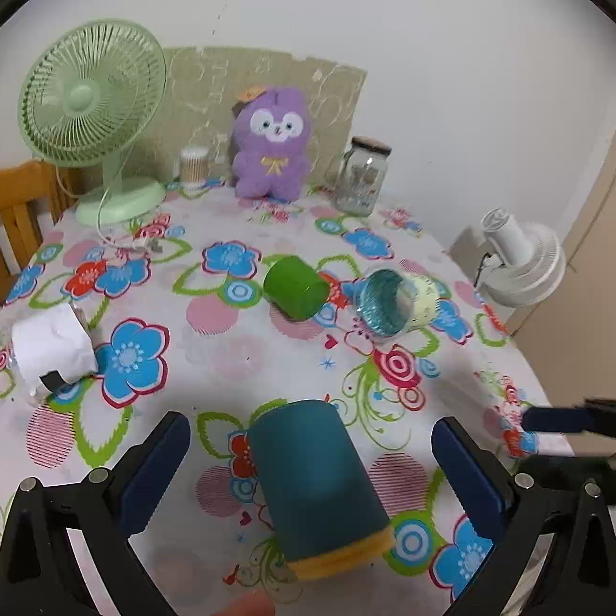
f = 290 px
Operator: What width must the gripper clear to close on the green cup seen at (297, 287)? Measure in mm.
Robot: Something like 65 millimetres.
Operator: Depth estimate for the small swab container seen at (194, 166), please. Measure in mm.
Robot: I'd say 439 millimetres.
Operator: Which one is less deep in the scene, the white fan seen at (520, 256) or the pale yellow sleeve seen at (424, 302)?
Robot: The pale yellow sleeve, by the look of it.
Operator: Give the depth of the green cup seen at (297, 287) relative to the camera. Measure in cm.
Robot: That's 26.6 centimetres.
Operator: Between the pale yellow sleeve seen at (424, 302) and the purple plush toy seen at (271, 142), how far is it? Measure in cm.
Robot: Around 35.9 centimetres, point to point.
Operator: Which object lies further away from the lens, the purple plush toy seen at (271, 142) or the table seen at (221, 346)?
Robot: The more distant is the purple plush toy.
